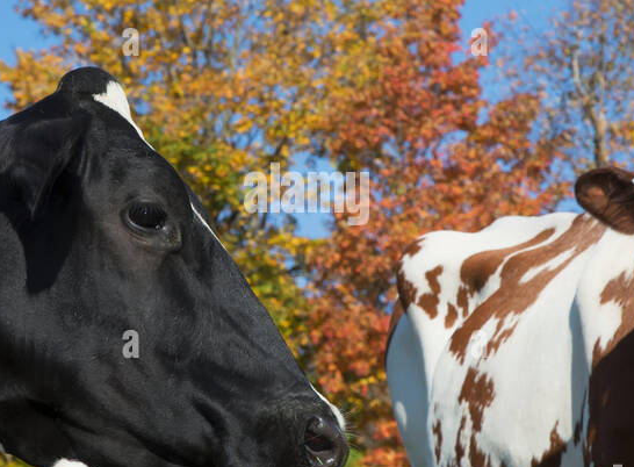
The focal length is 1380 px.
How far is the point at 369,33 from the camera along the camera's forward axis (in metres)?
21.9

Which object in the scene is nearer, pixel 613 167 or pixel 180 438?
pixel 180 438

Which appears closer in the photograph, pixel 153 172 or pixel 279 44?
pixel 153 172

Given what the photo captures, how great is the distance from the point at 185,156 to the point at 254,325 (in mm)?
15307

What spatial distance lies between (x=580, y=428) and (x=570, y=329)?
0.50 m

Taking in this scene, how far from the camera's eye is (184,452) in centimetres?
277

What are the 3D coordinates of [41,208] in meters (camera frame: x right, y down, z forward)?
(-0.55, -0.05, 2.76)

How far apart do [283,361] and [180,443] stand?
0.87 ft

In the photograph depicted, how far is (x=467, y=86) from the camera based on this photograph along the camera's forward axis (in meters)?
17.9

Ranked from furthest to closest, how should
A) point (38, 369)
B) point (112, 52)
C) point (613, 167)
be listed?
point (112, 52), point (613, 167), point (38, 369)

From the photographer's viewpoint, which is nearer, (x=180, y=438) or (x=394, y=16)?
(x=180, y=438)

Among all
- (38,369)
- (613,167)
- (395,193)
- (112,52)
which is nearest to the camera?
(38,369)

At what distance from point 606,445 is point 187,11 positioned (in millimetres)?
17479

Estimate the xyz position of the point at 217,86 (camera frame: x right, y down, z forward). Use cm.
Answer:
(-144, -212, 1995)

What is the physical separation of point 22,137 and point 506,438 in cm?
297

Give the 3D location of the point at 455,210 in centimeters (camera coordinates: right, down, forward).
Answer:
(161, -26, 1606)

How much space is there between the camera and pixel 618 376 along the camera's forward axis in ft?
14.2

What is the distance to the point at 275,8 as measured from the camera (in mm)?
21614

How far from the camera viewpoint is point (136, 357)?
276 cm

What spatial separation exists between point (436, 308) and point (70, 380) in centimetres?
392

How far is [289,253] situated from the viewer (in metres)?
18.5

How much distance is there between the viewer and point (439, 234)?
7037 millimetres

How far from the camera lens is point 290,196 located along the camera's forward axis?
1804 centimetres
